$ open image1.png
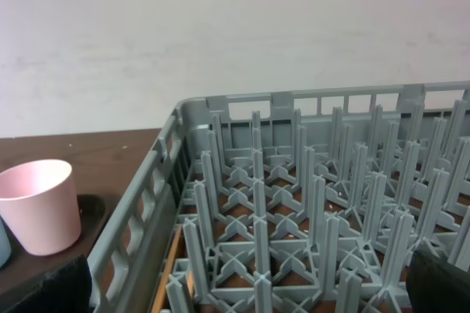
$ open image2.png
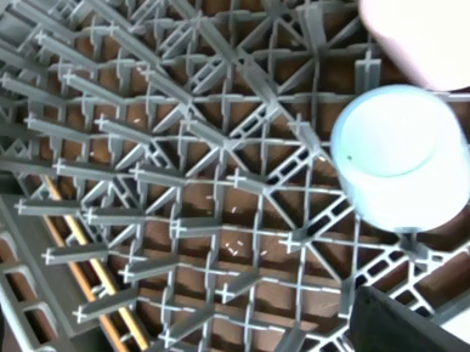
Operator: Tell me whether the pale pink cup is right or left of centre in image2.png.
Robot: Right
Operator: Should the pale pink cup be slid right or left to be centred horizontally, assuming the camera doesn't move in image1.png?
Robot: Right
